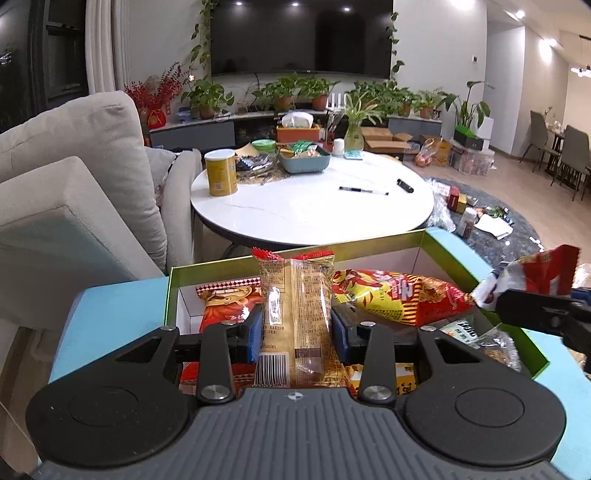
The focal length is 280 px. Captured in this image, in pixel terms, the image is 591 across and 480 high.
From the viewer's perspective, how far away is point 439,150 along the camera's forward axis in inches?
87.23

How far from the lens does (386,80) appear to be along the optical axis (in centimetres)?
214.9

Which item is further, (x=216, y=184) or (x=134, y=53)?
(x=134, y=53)

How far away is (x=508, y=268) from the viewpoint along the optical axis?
0.113m

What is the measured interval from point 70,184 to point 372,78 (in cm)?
258.7

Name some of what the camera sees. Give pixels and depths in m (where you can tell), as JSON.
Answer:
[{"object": "sofa", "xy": [74, 192], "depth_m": 0.219}, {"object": "green-rimmed box", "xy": [477, 275]}, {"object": "clear golden biscuit packet", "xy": [296, 295]}]

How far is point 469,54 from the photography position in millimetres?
2081

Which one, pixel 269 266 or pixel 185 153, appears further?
pixel 185 153

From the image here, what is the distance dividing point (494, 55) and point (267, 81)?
10.519 feet

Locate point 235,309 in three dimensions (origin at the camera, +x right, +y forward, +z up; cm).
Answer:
(-4.6, 20.3, -4.7)

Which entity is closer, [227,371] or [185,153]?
[227,371]

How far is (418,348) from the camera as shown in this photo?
0.284ft

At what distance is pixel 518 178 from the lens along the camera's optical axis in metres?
2.450

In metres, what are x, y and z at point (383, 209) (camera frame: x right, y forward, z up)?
(0.225, 0.683, 0.098)

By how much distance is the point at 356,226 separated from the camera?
61.0 centimetres

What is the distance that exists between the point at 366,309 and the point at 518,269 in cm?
11.6

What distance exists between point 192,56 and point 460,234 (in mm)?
2193

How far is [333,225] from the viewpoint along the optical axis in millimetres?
619
